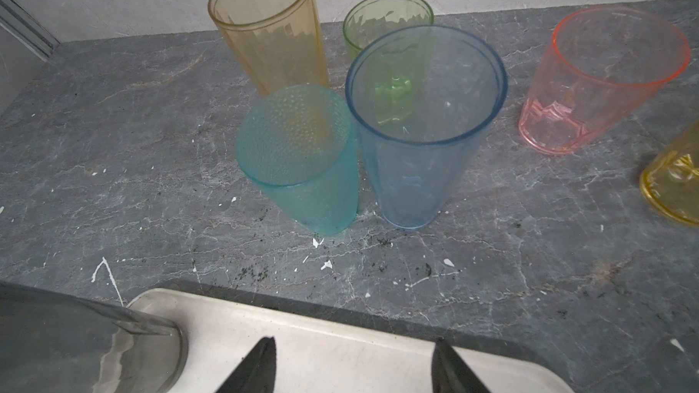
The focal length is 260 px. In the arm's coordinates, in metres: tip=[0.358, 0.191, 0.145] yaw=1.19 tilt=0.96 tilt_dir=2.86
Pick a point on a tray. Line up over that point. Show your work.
Tray: pixel (352, 373)
Going straight down, the gripper lands at: (373, 347)
Gap right in the image: about -0.017 m
Gap up in the image: about -0.017 m
Image right, in the arm's axes = (cos(yaw), sin(yaw)) = (cos(1.19), sin(1.19)) = (0.372, 0.928)
Image up, in the arm's axes = (-sin(yaw), cos(yaw)) = (-0.928, 0.372)
Move = gap right * image right + gap up * image up = -0.017 * (0.372, 0.928) + (-0.017) * (-0.928, 0.372) = (0.009, -0.022) m
New position = tip + move = (0.358, 0.191) + (0.009, -0.022) = (0.367, 0.169) m
Distance to move = sqrt(0.009^2 + (-0.022)^2) = 0.024 m
Lined up before the move (within 0.02 m)? 0.024 >= 0.02, so no
